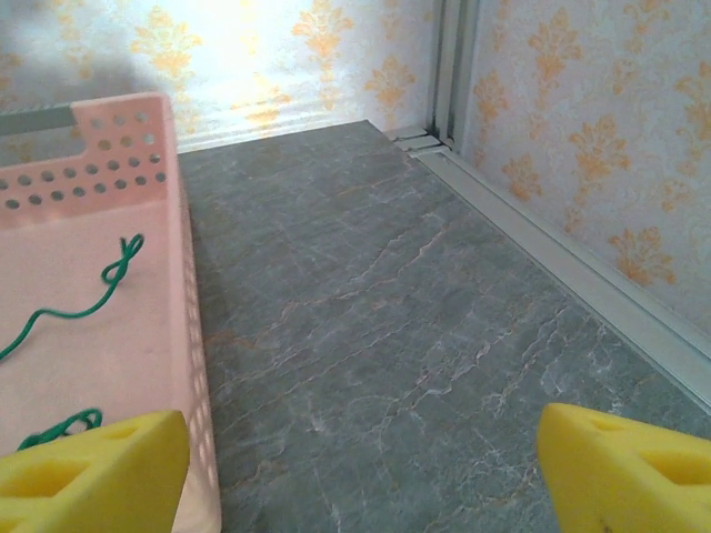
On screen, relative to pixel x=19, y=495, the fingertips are higher.
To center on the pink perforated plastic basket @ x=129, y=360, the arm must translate left.
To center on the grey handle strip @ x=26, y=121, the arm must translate left.
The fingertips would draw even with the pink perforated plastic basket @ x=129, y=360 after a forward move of 11.2cm.
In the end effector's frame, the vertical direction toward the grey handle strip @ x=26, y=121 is up.
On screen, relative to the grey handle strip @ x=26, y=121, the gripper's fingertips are lower.
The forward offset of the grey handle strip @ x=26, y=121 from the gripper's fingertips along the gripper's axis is 23.4cm.
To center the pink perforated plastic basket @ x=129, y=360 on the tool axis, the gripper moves 12.1cm left and 7.2cm down.
